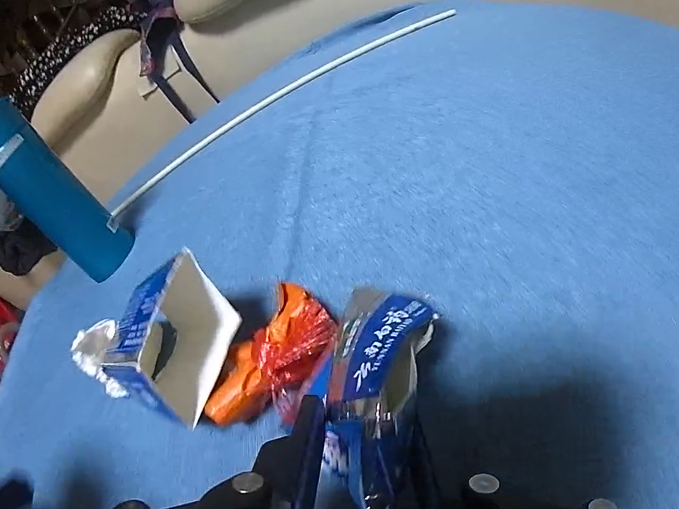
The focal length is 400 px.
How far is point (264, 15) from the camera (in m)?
0.493
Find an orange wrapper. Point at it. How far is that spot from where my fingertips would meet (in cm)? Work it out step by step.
Where the fingertips would meet: at (362, 412), depth: about 12.9 cm
Orange wrapper: at (279, 358), depth: about 16.9 cm
Forward = object depth - fingertip depth = 16.9 - 12.9 = 4.0 cm
Right of the fingertips: about -3.5 cm
Down from the fingertips: about -1.2 cm
Distance = sqrt(forward^2 + right^2 + down^2) = sqrt(4.0^2 + (-3.5)^2 + (-1.2)^2) = 5.4 cm
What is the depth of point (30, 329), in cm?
38.7
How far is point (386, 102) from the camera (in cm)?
31.4
